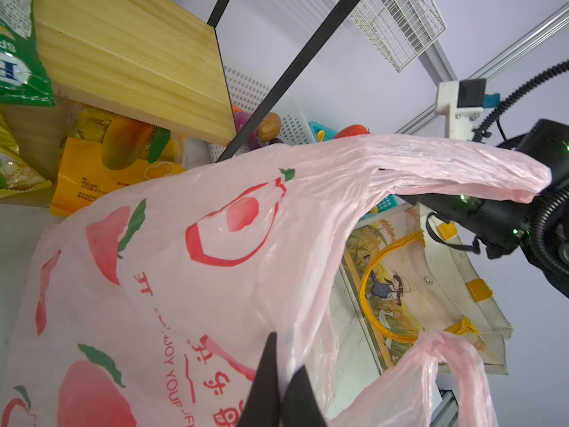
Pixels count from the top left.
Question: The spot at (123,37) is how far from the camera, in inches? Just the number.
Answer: 8.7

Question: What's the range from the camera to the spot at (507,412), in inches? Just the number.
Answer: 24.1

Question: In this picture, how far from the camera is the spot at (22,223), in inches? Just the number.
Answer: 9.9

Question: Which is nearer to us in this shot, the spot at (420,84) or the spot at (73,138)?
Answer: spot at (73,138)

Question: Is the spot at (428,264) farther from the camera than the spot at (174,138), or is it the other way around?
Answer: spot at (428,264)

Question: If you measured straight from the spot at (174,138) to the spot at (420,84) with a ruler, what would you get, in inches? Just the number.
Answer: 27.9

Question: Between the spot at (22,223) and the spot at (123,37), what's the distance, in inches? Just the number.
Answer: 8.2

